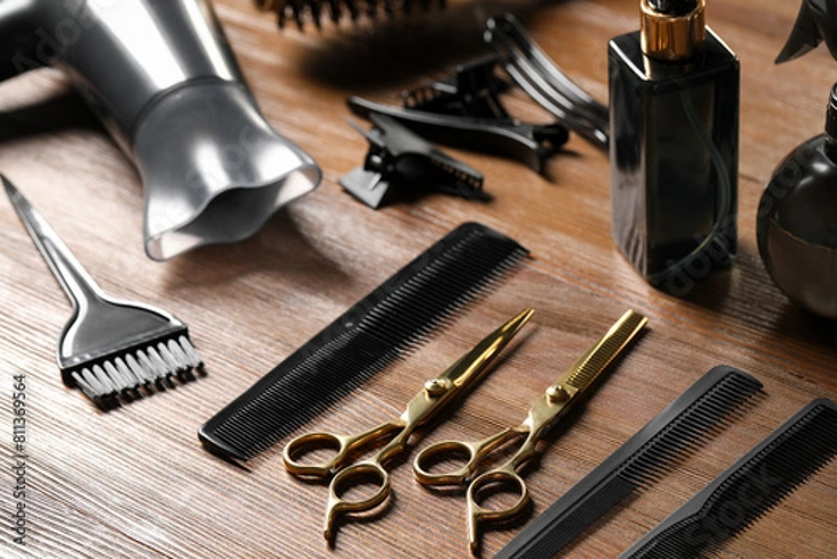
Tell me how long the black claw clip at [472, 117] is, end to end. approx. 4.3 inches
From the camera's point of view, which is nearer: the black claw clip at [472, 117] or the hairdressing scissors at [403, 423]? the hairdressing scissors
